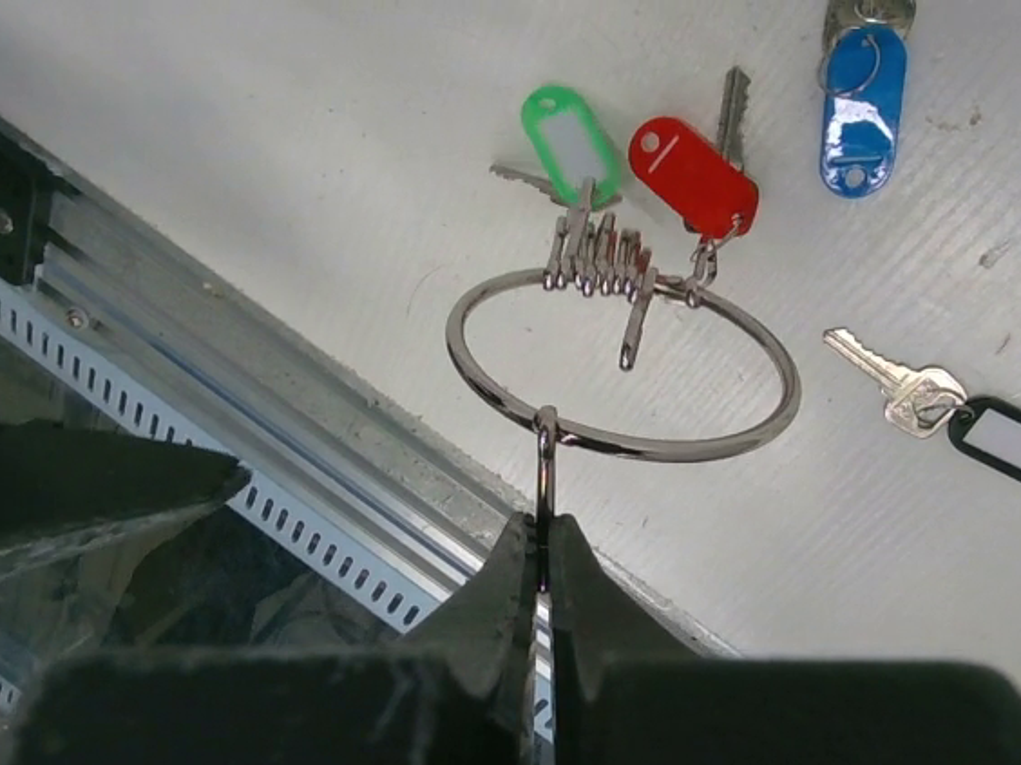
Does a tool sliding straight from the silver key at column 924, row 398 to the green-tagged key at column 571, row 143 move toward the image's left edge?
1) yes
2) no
1
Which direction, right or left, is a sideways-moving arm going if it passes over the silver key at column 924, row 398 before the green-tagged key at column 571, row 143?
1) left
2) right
1
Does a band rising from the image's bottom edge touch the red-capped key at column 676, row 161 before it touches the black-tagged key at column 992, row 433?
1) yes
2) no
2
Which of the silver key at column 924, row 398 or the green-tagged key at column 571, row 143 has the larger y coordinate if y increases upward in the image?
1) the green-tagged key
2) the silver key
1
